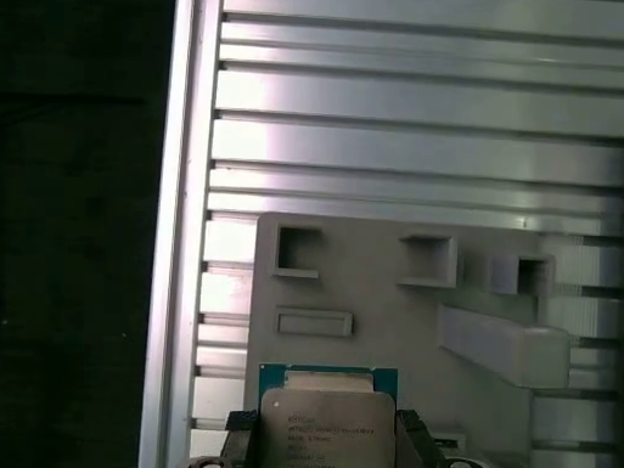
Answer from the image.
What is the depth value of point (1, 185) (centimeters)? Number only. 118.2
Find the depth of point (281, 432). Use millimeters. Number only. 150
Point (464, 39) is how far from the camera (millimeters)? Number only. 390
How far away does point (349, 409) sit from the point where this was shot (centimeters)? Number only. 15.0
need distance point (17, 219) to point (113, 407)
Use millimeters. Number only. 528
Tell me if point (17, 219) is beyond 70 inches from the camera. no
